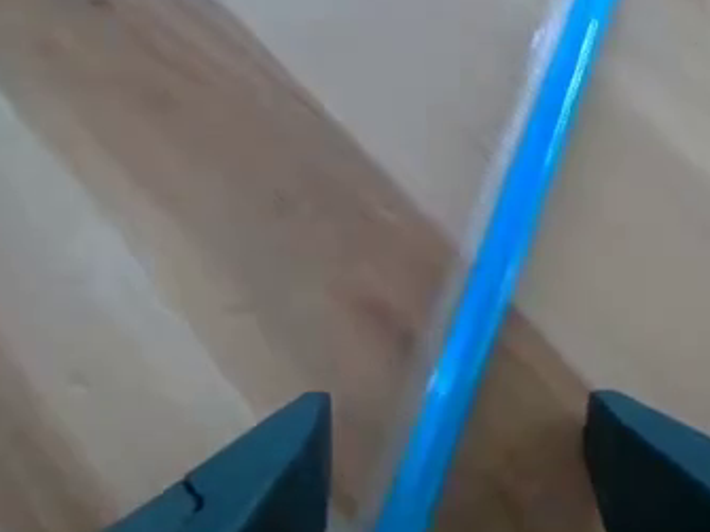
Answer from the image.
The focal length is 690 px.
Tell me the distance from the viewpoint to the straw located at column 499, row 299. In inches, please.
4.8 in
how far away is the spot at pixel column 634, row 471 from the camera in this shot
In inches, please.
3.4 in
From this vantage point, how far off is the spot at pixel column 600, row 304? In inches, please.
4.9 in
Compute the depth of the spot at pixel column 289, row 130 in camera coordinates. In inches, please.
5.4 in
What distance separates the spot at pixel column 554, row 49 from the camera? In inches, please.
5.4 in
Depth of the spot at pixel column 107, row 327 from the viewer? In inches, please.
5.1 in
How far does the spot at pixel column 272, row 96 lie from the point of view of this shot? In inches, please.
5.5 in
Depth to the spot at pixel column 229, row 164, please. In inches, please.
5.4 in
